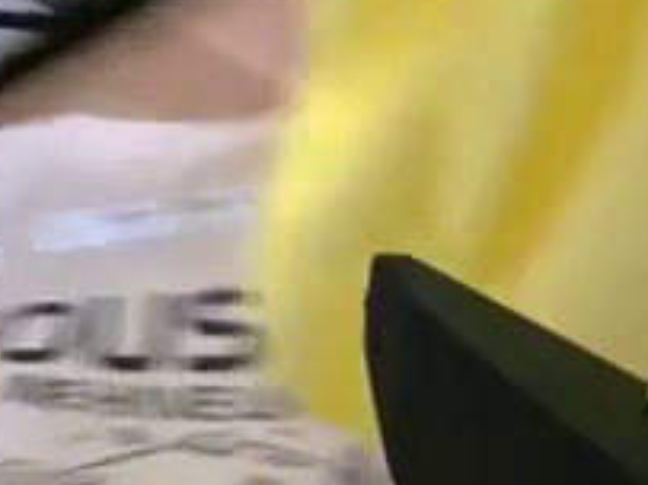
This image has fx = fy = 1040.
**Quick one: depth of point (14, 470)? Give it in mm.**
267 millimeters

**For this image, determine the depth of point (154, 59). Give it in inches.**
17.3 inches

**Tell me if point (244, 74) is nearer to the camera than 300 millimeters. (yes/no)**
No

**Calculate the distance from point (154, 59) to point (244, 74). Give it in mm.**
43 millimeters

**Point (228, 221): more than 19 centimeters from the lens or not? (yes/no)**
Yes

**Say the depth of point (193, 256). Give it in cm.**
32.2 centimeters

